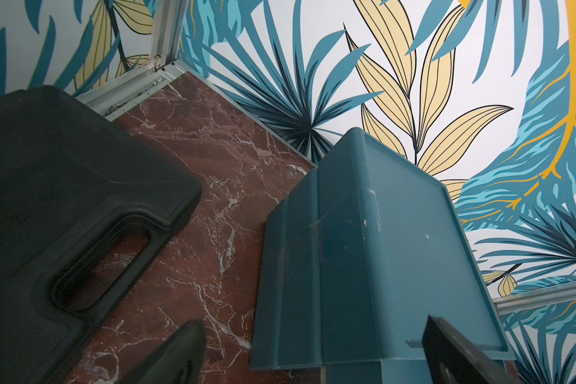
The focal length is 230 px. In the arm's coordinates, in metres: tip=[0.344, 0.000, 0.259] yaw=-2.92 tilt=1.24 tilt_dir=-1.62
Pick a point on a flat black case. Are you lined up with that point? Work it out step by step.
Flat black case: at (55, 177)
Going straight down, the gripper lands at: (173, 369)
Gap right in the picture ≈ -0.156 m
Gap up in the picture ≈ 0.125 m
Picture right, in the arm's axes = (cos(yaw), sin(yaw)) = (cos(-2.92), sin(-2.92)) = (-0.976, -0.220)
Picture up, in the arm's axes = (-sin(yaw), cos(yaw)) = (0.220, -0.976)
Move = gap right · picture right + gap up · picture up = -0.156 · (-0.976, -0.220) + 0.125 · (0.220, -0.976) = (0.180, -0.088) m
Target = tip + move = (0.344, 0.000) + (0.180, -0.088) = (0.524, -0.088) m
Distance to move = √(0.180² + (-0.088)²) = 0.200 m
Lined up (within 0.02 m)? 0.200 ≥ 0.02, so no
